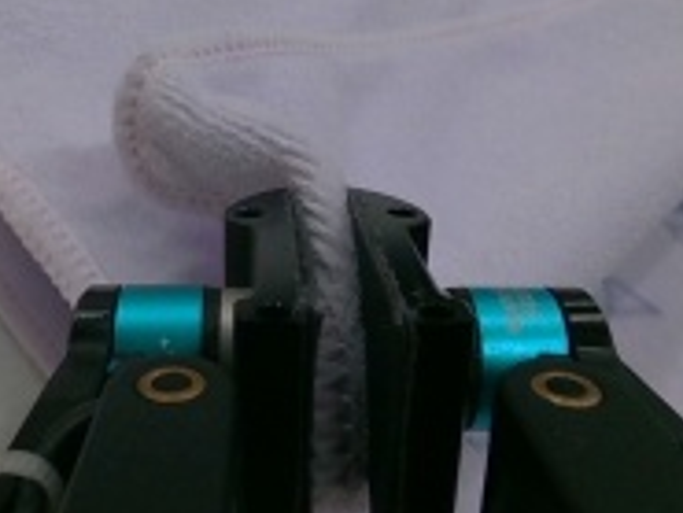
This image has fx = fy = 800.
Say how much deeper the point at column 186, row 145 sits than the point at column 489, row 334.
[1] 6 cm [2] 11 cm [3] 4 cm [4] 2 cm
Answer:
3
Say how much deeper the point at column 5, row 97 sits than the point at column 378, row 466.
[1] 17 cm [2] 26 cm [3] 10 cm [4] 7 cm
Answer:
4
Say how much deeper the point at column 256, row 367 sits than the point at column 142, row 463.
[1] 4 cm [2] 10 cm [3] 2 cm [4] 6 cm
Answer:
3
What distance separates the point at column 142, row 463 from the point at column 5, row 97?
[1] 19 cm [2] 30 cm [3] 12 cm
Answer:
3
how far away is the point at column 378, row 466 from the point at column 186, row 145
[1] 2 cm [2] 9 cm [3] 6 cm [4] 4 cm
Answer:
3
